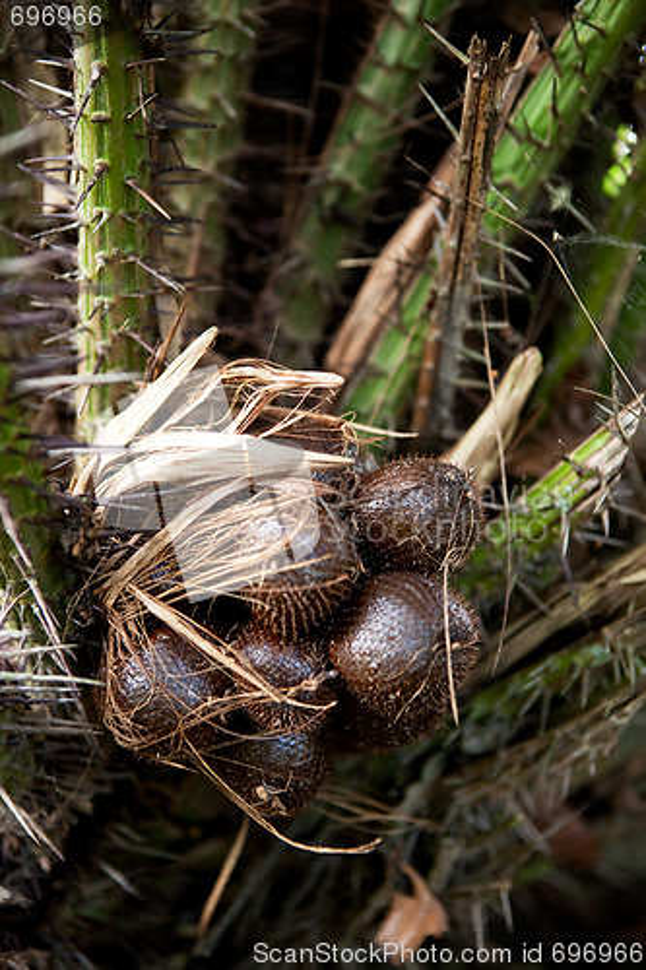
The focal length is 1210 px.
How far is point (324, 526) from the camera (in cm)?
44.3
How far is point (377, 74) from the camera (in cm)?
61.3
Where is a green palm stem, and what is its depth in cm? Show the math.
Location: (549, 509)
Endpoints: (466, 594), (639, 406)
Apparent size = √((639 - 466)² + (594 - 406)²) = 255 px
Physical size ≈ 11.4 cm
Depth = focal length · physical size / apparent size = 1210 · 11.4 / 255 = 54.1 cm
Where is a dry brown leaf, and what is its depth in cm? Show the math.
Location: (412, 918)
Endpoints: (390, 961), (427, 885)
Apparent size = √((427 - 390)² + (961 - 885)²) = 85 px
Physical size ≈ 4.2 cm
Depth = focal length · physical size / apparent size = 1210 · 4.2 / 85 = 59.8 cm
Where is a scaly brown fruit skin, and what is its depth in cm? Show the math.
Location: (400, 656)
Endpoints: (375, 745), (423, 577)
Apparent size = √((423 - 375)² + (745 - 577)²) = 175 px
Physical size ≈ 6.5 cm
Depth = focal length · physical size / apparent size = 1210 · 6.5 / 175 = 44.9 cm
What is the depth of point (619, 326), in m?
0.54
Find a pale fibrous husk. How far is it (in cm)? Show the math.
Location: (208, 520)
Endpoints: (158, 757), (239, 361)
Apparent size = √((239 - 158)² + (757 - 361)²) = 404 px
Physical size ≈ 15.4 cm
Depth = focal length · physical size / apparent size = 1210 · 15.4 / 404 = 46.1 cm
